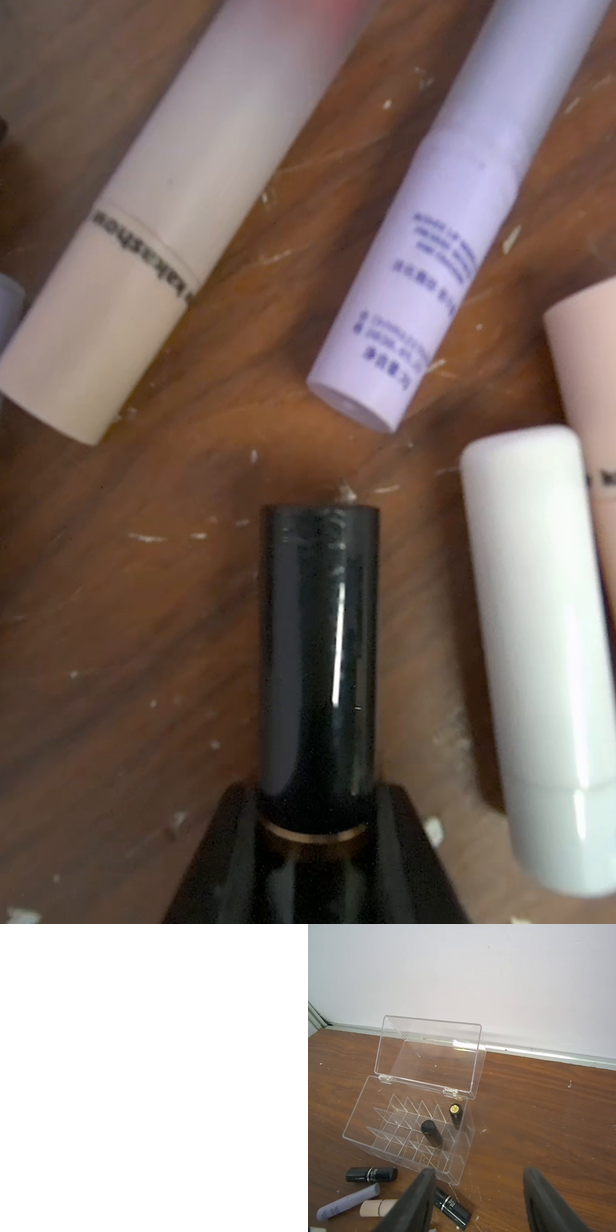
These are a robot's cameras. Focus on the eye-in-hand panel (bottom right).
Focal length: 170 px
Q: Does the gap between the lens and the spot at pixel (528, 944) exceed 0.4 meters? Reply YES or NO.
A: NO
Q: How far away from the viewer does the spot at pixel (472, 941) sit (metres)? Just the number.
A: 0.305
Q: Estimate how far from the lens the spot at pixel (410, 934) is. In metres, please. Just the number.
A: 0.336
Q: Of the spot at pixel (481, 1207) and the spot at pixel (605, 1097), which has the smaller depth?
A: spot at pixel (481, 1207)
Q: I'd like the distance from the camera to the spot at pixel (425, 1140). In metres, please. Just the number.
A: 0.323
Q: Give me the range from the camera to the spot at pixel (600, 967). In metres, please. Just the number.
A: 0.262
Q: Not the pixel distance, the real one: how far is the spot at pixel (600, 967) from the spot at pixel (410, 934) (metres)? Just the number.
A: 0.340
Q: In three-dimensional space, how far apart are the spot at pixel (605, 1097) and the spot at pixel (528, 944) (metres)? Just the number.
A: 0.302
